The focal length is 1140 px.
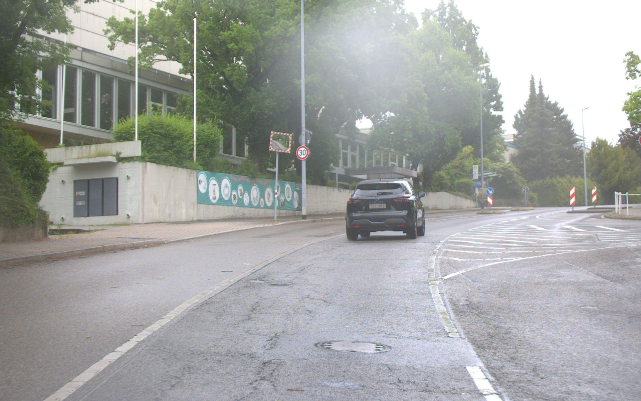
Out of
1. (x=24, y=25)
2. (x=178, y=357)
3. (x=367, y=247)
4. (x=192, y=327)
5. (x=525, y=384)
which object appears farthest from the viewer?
(x=24, y=25)

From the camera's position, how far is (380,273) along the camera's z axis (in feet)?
64.1

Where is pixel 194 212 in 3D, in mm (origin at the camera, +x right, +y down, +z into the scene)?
(-5191, 672, 47889)

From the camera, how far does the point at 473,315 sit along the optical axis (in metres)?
13.8

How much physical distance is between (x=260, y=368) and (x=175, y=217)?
3725 centimetres

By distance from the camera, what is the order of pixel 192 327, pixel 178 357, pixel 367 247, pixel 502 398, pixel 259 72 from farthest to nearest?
pixel 259 72, pixel 367 247, pixel 192 327, pixel 178 357, pixel 502 398

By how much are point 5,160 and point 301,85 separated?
2734cm

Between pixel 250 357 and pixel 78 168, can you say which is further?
pixel 78 168

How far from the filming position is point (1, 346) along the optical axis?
10.6 metres

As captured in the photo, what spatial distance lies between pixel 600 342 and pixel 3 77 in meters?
20.6

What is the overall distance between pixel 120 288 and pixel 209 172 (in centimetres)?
3235

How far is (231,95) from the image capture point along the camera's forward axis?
56426mm

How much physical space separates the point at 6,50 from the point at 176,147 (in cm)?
1773

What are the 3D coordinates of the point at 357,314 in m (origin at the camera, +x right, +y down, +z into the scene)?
(0.45, 1.38, 13.45)

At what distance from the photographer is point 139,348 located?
10720mm

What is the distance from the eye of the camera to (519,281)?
57.8 ft

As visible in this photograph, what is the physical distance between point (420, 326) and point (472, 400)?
4.02 meters

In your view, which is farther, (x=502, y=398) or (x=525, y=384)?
(x=525, y=384)

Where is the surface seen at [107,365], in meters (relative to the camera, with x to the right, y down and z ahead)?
(-1.78, 1.41, 9.61)

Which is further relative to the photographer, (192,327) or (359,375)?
(192,327)

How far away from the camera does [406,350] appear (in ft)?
35.9

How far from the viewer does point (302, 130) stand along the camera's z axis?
5687 centimetres

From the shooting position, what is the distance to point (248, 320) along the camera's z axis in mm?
13117
